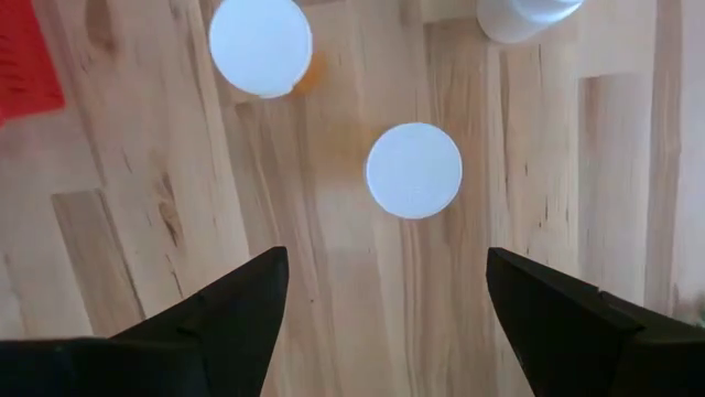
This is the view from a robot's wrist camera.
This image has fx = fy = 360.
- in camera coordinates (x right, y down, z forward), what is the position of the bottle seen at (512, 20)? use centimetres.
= 7.6, -8.8, 17.3
